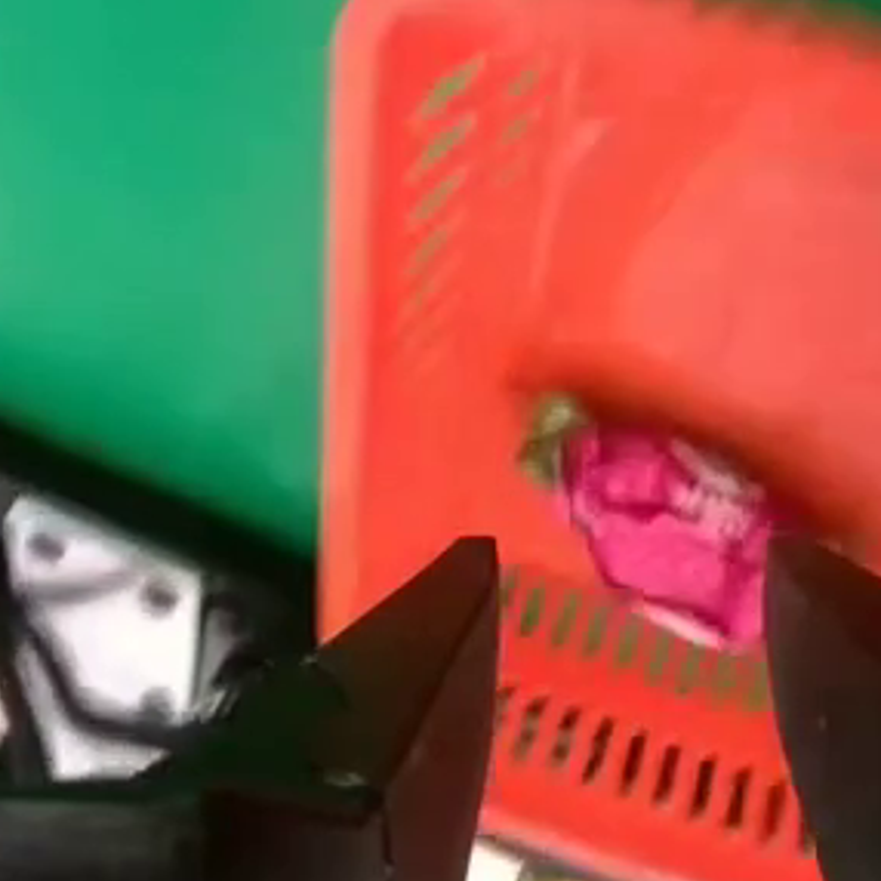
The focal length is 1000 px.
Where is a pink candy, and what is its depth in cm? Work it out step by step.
Position in the image: (666, 519)
Endpoints: (624, 603), (701, 449)
Span in pixels = √((701 - 624)² + (603 - 449)²) = 172 px
Actual span ≈ 3.3 cm
Distance = focal length × actual span / span in pixels = 1000 × 3.3 / 172 = 19.2 cm
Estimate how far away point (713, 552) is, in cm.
18.2
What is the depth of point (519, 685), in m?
0.20
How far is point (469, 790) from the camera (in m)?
0.09
